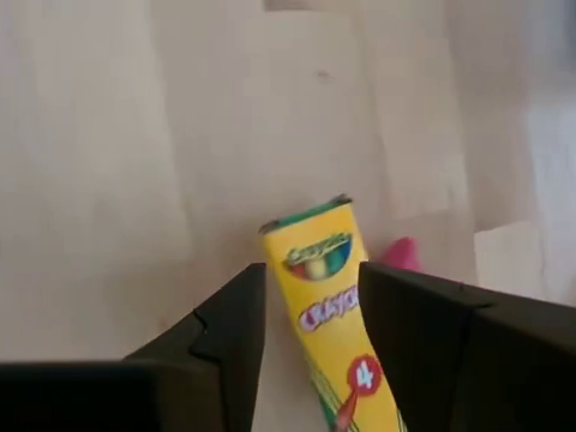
**Of the crayon packet @ (325, 299) and the surface at (509, 192), which one is farther from the camera?**
The surface at (509, 192).

**What's the distance from my viewpoint to the surface at (143, 334)? I need it in centimetres.**
About 15.1 centimetres.

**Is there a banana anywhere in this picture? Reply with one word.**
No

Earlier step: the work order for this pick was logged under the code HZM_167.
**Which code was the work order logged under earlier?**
The work order was logged under the code HZM_167.

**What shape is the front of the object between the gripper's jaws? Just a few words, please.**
A long, narrow rectangle

**So how far away from us is the surface at (90, 135) in this picture? I need it in centimetres.**
About 14.3 centimetres.

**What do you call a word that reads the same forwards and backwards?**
A word that reads the same in both directions is called a palindrome.

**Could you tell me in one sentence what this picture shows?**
A dark two-fingered gripper is positioned around a yellow and green Crayola crayon box on a pale, wood-like surface, with something pink partly hidden behind one finger.

